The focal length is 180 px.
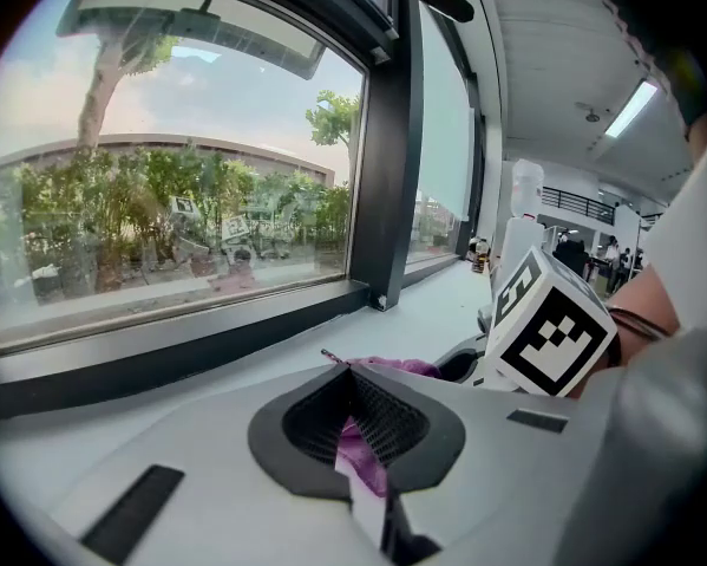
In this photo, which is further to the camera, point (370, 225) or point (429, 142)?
point (429, 142)

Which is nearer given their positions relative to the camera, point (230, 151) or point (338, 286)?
point (230, 151)

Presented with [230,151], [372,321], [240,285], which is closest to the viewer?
[230,151]

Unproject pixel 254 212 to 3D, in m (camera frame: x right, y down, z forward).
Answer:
(-0.162, -0.116, 0.255)

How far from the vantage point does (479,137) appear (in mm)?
1275

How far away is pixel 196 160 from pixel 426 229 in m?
0.915

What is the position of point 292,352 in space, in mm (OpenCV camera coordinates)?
(-90, 104, 247)

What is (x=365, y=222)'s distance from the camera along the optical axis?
15.65 inches

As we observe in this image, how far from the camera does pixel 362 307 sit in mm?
416

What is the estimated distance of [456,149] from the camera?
0.958 metres

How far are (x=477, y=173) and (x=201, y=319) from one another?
221.4 centimetres

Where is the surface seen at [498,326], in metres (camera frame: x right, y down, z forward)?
(0.090, 0.028, 0.093)

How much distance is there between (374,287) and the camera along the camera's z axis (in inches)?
16.27

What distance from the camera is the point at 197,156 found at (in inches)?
6.38

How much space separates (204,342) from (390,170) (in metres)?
0.429

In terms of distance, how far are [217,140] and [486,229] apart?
2.760 metres

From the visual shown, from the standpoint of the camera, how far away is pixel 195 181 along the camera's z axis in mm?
173

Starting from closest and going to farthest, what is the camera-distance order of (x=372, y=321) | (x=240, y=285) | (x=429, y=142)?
1. (x=240, y=285)
2. (x=372, y=321)
3. (x=429, y=142)

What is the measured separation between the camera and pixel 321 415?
75 mm

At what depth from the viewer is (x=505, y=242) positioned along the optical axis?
120.0cm

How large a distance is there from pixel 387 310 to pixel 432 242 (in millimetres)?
743

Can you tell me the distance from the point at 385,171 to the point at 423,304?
358 mm

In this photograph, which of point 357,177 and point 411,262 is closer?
point 357,177
